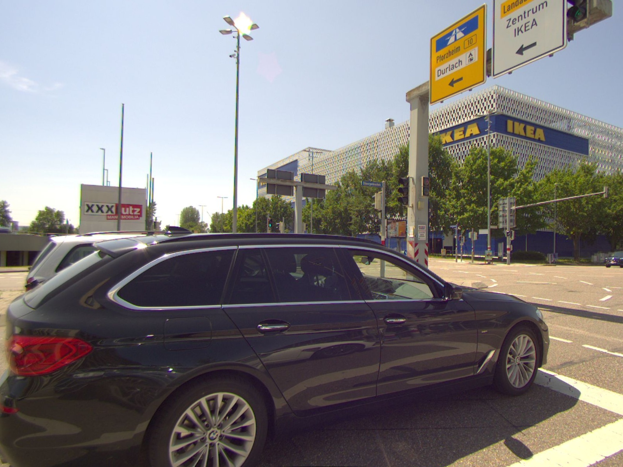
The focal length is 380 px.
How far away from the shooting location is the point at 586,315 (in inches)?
282

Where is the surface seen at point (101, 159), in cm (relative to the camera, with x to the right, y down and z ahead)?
(-3047, -1038, 5700)

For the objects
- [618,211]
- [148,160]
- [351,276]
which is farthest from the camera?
[618,211]

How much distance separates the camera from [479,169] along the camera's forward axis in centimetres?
5247

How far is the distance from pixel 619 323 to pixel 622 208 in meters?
56.7

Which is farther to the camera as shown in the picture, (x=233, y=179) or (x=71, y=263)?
(x=233, y=179)

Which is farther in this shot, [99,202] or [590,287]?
[99,202]

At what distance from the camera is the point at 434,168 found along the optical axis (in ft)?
221

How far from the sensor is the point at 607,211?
4700cm

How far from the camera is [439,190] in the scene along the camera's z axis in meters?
58.6

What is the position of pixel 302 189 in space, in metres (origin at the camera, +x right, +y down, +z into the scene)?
(-0.68, -3.19, 29.14)

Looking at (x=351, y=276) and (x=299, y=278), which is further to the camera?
(x=351, y=276)

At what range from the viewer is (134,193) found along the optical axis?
113 feet

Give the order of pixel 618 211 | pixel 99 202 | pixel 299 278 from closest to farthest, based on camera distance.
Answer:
1. pixel 299 278
2. pixel 99 202
3. pixel 618 211

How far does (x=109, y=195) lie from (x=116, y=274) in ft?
117

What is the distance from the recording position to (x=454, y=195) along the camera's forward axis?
54.1 m

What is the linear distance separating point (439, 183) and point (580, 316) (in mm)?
59978

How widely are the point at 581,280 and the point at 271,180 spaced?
19.7 meters

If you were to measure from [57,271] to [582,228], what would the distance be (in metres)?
70.3

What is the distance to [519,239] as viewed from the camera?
229 feet

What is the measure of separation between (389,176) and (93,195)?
4692cm

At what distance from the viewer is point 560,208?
181 ft

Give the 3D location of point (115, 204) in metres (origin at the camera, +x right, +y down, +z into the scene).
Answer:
(-14.38, -2.02, 28.79)
